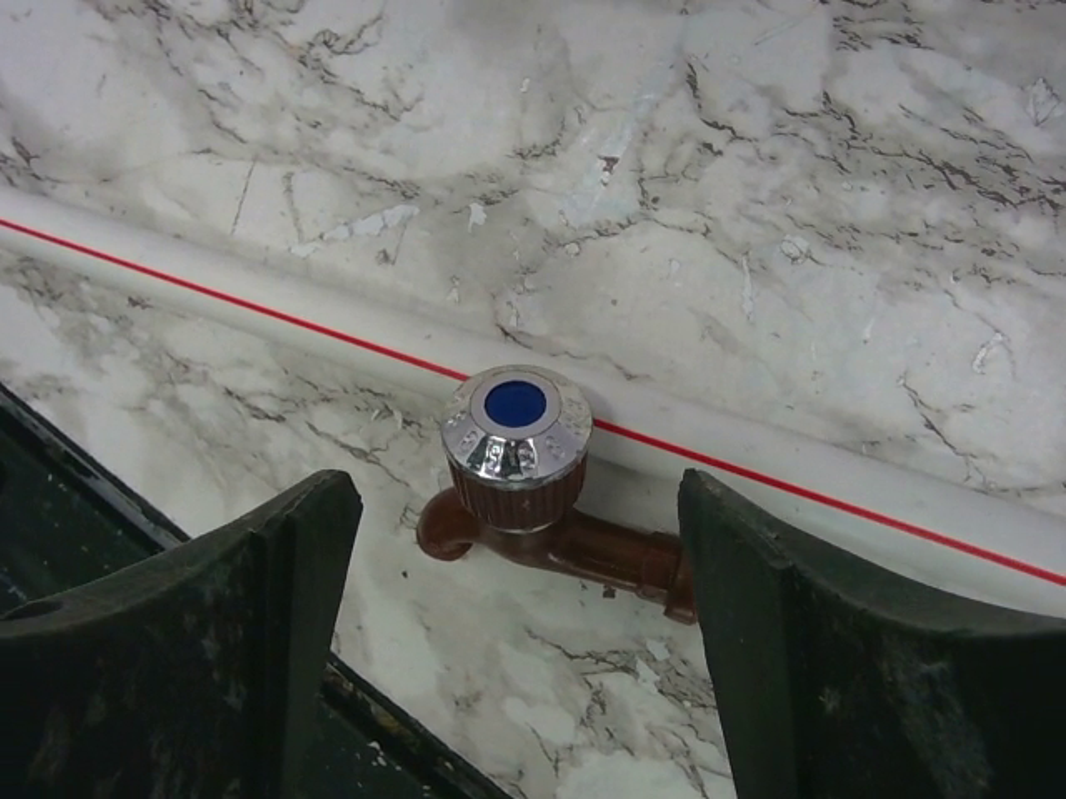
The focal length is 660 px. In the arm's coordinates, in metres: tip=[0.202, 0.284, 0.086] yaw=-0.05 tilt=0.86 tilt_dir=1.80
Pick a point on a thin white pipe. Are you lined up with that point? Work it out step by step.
Thin white pipe: pixel (800, 466)
Where the gripper would land if it went straight down: (522, 484)
Offset right in the image ≈ 0.064 m
Offset up in the image ≈ 0.000 m
Image right, in the arm's axes = (cos(yaw), sin(yaw)) = (cos(-0.05), sin(-0.05)) = (0.999, -0.050)
Image up, in the arm's axes = (-sin(yaw), cos(yaw)) = (0.050, 0.999)
Move = offset right × image right + offset up × image up = 0.064 × (0.999, -0.050) + 0.000 × (0.050, 0.999) = (0.064, -0.003) m
Target = tip + move = (0.202, 0.284) + (0.064, -0.003) = (0.266, 0.281) m
Distance to move = √(0.064² + (-0.003)²) = 0.064 m
Lined up (within 0.02 m)? 0.064 ≥ 0.02, so no
